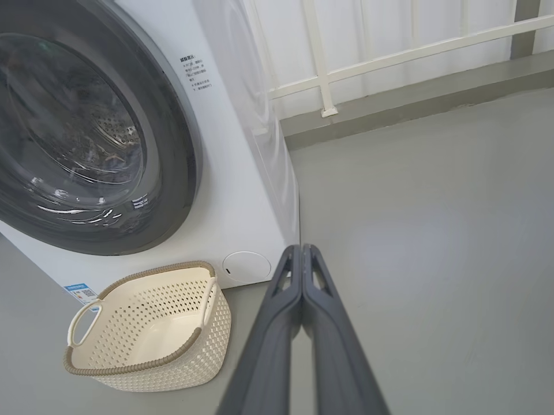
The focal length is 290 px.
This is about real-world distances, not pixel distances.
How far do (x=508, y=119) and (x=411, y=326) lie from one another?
85.2 centimetres

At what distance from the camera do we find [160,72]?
1.165ft

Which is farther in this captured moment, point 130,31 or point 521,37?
point 521,37

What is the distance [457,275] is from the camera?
49.9 centimetres

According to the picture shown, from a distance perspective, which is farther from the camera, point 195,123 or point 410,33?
point 410,33

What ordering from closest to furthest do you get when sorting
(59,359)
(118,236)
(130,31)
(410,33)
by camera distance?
(130,31) → (118,236) → (59,359) → (410,33)

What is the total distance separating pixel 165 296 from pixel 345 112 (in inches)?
36.96

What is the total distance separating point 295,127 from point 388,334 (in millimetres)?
875

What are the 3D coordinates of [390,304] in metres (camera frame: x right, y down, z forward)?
(0.208, 0.176, 0.498)

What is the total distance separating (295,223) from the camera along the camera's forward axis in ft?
2.18

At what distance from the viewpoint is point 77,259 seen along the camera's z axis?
599mm

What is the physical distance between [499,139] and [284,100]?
2.505 feet

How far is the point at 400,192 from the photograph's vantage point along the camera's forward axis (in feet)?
2.45

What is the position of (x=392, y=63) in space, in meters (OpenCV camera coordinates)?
(0.439, -0.544, 1.033)

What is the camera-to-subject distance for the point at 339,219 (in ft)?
2.42

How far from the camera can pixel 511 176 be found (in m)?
0.66

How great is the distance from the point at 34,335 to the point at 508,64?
1.86m

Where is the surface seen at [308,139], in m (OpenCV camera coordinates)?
(0.131, -0.268, 1.123)

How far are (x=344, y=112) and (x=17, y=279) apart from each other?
1.37 m

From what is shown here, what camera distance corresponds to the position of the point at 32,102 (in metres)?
0.43

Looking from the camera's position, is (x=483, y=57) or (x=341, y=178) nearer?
(x=341, y=178)

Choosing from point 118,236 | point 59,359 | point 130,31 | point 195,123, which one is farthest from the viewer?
point 59,359

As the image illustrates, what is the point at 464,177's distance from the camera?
2.338 ft
